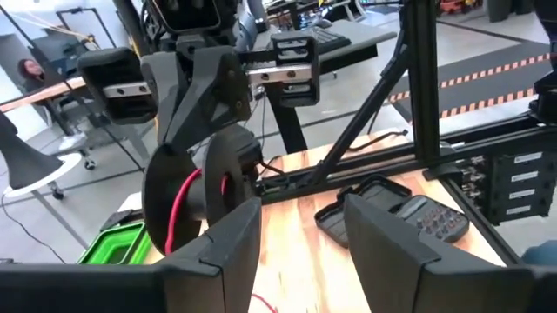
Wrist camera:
Query: What lateral and vertical jog brings the TCP onto the line toward the reel @ (175, 209), in cm? Answer in a sentence.
Result: The lateral and vertical move bringing the gripper in line with the reel @ (175, 209) is 6.4 cm to the left and 1.8 cm down.
Query: What's the along-axis gap between the gripper tips and the reel @ (175, 209), in cm? Answer in a sentence.
Result: The fingertips would draw even with the reel @ (175, 209) after a forward move of 3.0 cm.
